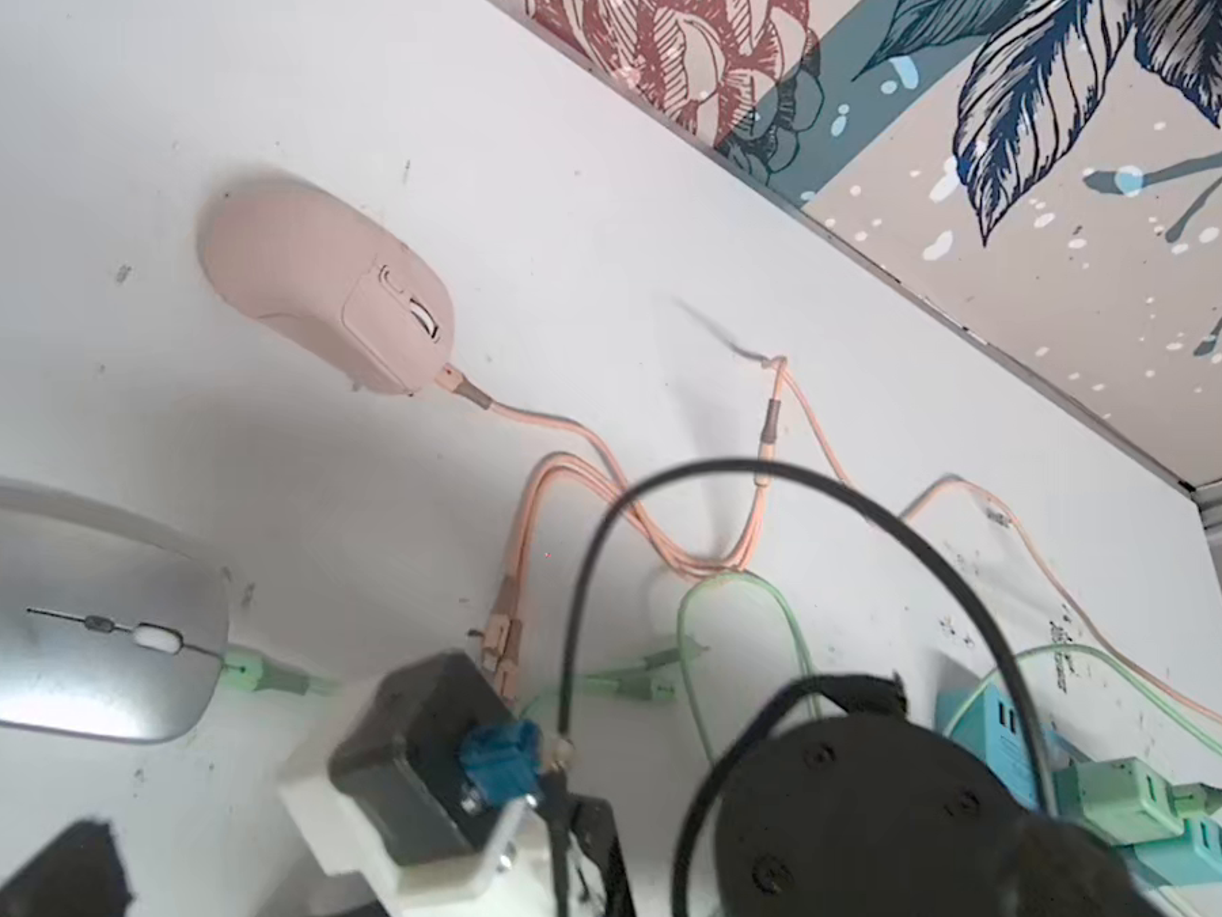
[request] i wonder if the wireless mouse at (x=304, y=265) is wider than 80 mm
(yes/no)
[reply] No
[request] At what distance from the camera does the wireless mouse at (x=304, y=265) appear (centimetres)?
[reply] 36.0 cm
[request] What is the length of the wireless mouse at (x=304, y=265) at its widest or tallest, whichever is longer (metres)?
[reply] 0.109 m
